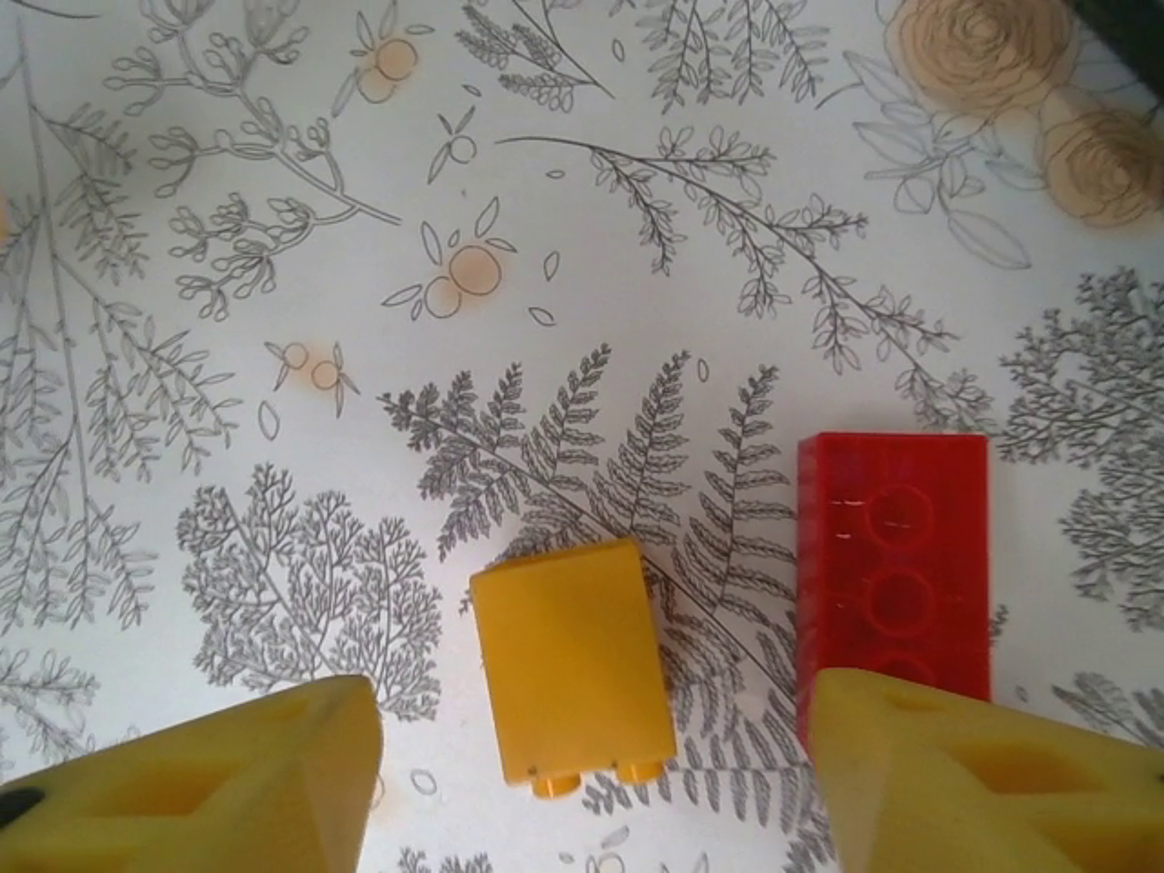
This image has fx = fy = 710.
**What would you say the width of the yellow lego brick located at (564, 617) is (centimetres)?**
I'd put it at 3.1 cm.

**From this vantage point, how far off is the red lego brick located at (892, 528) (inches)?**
The depth is 5.3 in.

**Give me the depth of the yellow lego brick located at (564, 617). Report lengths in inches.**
Maybe 5.1 in.

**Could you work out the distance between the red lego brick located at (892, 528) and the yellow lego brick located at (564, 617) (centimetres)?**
It comes to 6.4 cm.

